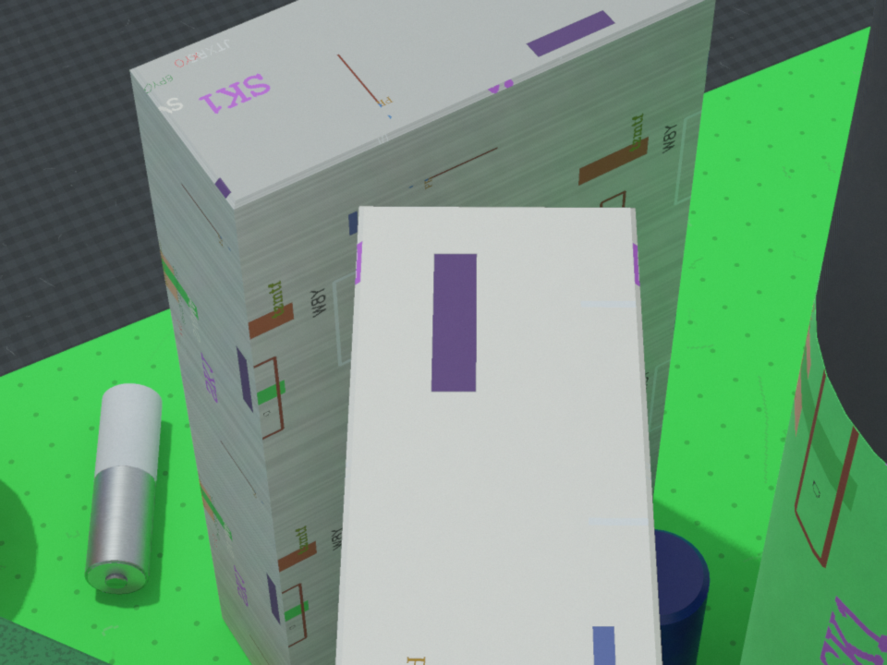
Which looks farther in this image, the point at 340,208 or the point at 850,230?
the point at 340,208

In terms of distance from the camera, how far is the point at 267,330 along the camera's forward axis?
13.78 inches

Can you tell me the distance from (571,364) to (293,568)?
0.130 meters

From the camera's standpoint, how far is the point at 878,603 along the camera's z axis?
336 millimetres

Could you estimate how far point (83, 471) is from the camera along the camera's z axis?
0.503 m

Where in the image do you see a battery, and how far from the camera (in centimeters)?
(124, 489), 48.2 centimeters

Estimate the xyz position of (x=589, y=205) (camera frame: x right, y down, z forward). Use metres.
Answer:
(0.026, -0.023, 0.376)

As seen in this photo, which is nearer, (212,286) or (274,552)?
(212,286)

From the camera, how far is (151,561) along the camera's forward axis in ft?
1.598

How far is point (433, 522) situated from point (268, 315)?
8.1 cm

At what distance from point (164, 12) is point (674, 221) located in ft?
4.512

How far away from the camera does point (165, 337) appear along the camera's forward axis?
528 mm

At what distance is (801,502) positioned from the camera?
1.145ft

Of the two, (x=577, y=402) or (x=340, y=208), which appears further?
(x=340, y=208)

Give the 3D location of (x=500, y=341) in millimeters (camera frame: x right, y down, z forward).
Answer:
(8, 1, 295)

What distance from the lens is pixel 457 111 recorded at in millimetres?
338

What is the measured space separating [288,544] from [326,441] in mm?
28

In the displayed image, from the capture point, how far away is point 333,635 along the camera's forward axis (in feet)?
1.422
